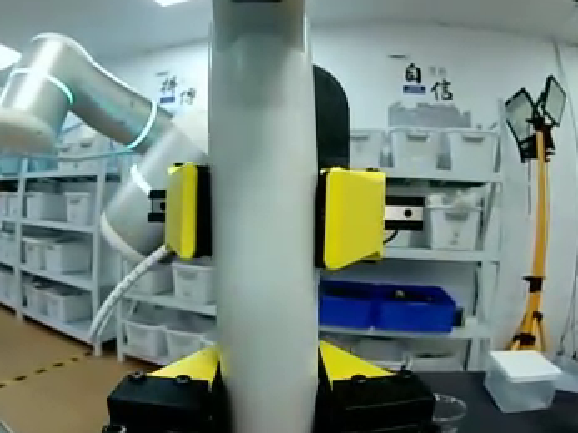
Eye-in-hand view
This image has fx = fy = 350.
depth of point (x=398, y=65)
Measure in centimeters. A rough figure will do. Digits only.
232
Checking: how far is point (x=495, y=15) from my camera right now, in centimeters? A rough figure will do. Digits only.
196
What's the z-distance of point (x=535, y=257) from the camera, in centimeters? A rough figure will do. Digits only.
147
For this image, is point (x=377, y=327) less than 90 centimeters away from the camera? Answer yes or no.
No
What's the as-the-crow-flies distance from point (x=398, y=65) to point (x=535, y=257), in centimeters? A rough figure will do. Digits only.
162
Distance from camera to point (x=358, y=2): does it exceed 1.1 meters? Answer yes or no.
Yes
